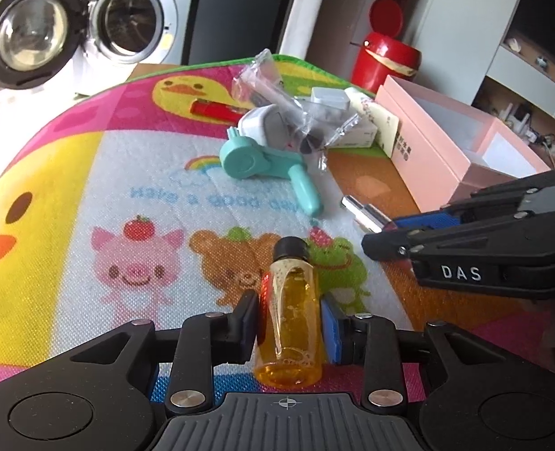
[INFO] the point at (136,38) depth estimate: 48 in
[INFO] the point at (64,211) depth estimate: 7 in
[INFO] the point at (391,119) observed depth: 13 in
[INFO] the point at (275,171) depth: 10 in
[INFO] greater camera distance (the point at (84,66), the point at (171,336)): the point at (84,66)
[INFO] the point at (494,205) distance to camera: 7 in
